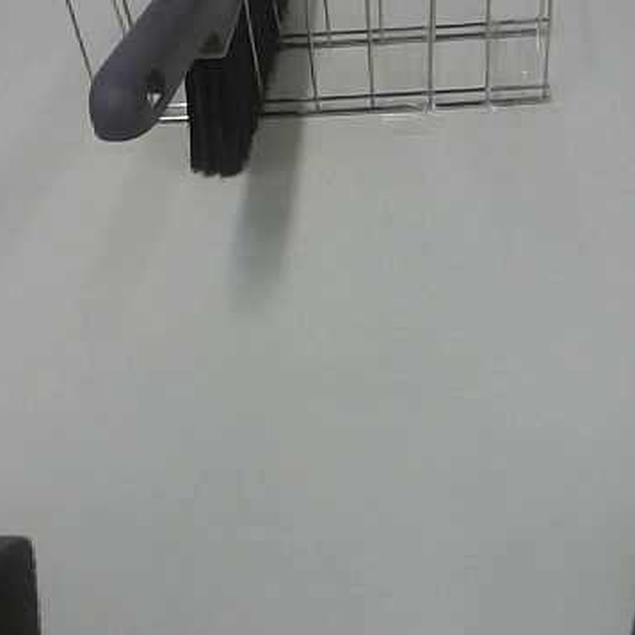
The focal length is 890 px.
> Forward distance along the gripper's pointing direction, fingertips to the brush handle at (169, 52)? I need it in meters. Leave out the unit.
0.342
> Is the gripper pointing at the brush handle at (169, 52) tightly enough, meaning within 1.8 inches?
no
